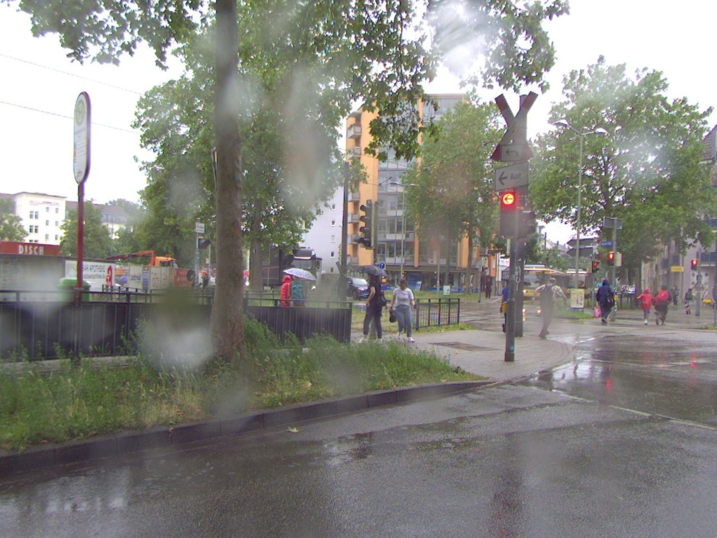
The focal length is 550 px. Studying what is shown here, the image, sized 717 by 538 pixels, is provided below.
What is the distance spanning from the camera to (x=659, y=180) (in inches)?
1755

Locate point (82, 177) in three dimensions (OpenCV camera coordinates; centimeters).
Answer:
(-378, -120, 722)

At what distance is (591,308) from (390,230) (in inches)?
1788

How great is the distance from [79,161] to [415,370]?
18.1 feet

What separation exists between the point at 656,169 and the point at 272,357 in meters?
36.9

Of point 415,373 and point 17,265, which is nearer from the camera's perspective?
point 415,373

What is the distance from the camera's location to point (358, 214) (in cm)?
1416

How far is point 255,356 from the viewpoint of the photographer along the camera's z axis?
23.2ft

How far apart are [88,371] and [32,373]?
0.64 metres

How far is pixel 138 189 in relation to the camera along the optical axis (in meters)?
26.4

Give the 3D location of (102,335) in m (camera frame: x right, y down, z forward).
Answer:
(-3.49, 0.88, 7.20)

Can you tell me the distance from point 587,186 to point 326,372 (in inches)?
1482

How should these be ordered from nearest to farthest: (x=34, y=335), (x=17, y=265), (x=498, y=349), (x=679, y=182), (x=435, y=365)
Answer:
1. (x=34, y=335)
2. (x=435, y=365)
3. (x=498, y=349)
4. (x=17, y=265)
5. (x=679, y=182)

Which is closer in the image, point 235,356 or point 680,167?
point 235,356

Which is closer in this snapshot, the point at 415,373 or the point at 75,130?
the point at 75,130

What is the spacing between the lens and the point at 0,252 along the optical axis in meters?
16.2

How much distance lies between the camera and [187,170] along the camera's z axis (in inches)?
1043

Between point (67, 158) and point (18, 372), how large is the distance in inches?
120

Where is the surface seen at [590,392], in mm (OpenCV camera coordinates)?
(14767, 7687, 37395)

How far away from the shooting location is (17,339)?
6392mm

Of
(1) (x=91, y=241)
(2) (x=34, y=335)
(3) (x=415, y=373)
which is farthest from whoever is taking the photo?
(1) (x=91, y=241)

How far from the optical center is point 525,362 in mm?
10296

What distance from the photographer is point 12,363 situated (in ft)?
18.4
